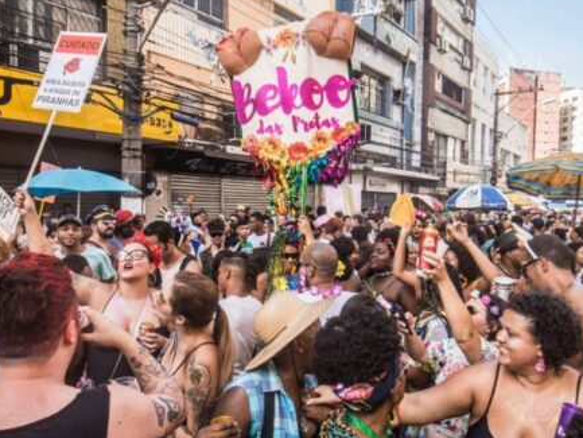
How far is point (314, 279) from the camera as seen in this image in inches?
157

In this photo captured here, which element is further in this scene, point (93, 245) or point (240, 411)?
point (93, 245)

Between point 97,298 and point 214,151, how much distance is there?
13611 millimetres

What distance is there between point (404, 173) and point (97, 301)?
26.1m

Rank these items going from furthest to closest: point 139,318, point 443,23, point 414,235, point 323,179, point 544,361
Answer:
point 443,23, point 414,235, point 323,179, point 139,318, point 544,361

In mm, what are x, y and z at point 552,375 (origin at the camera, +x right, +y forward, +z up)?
(1111, 2188, -665)

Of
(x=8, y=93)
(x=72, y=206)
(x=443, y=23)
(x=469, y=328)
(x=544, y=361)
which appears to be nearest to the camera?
(x=544, y=361)

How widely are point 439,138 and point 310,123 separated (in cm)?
3312

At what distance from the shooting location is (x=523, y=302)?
89.7 inches

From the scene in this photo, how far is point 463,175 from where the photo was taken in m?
38.8

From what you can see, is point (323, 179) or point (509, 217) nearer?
point (323, 179)

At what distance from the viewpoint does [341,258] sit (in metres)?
5.80

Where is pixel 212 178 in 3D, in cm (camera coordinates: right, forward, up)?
(-256, 1867, 134)

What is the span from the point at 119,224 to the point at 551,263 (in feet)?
22.2

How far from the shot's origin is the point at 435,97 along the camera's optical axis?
34.6m

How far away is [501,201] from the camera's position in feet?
40.1

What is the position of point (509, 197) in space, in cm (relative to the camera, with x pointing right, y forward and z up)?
(876, 2094, 87)

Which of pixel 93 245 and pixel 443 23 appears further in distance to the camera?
pixel 443 23

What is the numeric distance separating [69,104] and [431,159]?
3095 cm

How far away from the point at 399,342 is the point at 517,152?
2586 inches

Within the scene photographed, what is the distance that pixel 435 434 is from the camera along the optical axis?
9.68 feet

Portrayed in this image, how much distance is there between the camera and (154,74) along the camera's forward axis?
16.1 m

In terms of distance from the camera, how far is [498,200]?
12328mm
